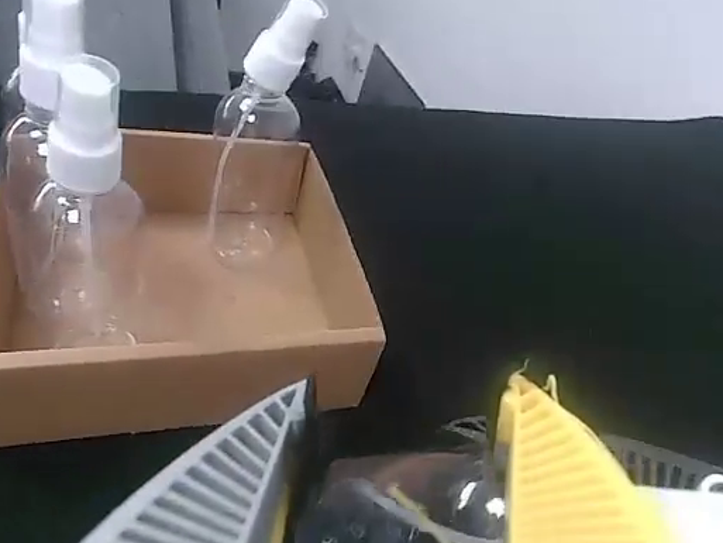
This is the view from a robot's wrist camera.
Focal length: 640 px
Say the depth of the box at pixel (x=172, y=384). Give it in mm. 276 mm
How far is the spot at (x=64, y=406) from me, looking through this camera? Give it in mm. 267 mm
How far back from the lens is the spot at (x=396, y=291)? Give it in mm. 392 mm
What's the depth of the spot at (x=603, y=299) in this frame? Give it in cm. 43.3 cm
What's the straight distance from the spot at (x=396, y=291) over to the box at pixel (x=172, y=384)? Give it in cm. 15.9 cm
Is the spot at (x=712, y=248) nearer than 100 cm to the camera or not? yes
